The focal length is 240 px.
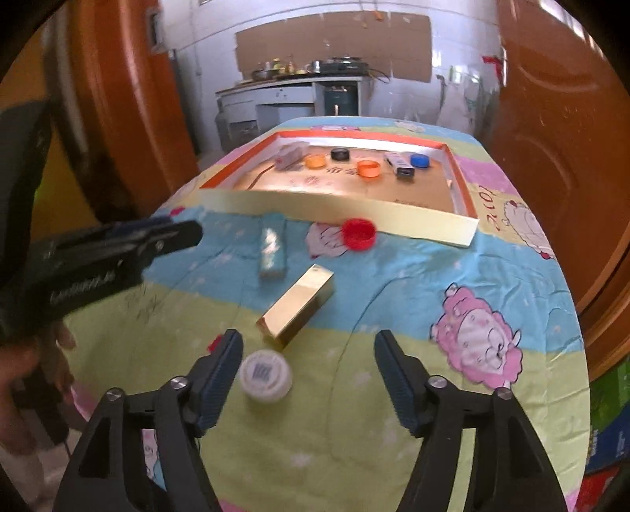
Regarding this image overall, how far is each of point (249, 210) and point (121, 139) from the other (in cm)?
23.4

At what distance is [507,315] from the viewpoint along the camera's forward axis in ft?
0.460

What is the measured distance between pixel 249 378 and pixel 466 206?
0.796 ft

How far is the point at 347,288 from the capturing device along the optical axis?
0.177 meters

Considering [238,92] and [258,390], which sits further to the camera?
[238,92]

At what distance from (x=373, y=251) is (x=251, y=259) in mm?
106

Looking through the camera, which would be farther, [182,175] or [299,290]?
[182,175]

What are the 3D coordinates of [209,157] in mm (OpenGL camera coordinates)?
(-1153, 1273, -2386)

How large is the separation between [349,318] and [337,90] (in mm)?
1832

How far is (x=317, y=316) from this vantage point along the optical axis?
0.535 feet

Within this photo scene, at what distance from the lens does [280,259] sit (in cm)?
19.5

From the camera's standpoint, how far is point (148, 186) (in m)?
0.298

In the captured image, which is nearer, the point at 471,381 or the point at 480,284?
the point at 471,381

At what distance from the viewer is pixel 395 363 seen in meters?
0.086

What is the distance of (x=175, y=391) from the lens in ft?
0.213

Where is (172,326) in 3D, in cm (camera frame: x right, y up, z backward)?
(-11.0, -4.5, -16.7)

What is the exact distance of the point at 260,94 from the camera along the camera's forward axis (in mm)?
1479

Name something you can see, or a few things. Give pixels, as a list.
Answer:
- desk (390, 415)
